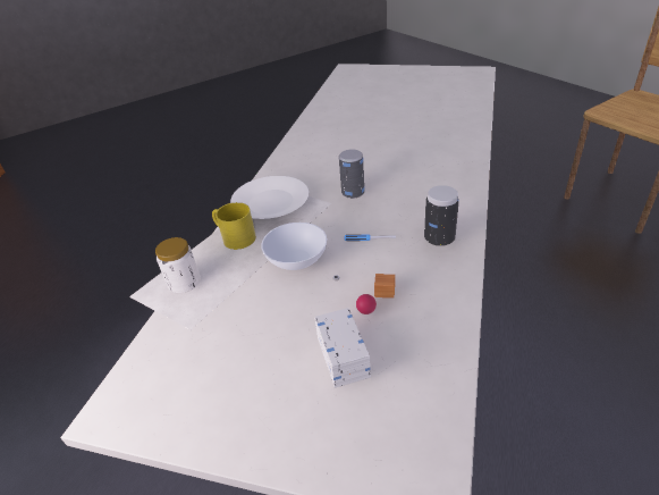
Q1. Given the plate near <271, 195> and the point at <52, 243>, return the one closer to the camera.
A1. the plate near <271, 195>

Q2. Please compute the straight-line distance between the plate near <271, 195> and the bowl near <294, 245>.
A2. 25 cm

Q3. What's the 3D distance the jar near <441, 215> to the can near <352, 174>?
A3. 31 cm

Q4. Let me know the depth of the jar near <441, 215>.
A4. 111 cm

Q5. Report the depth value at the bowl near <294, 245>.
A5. 121 cm

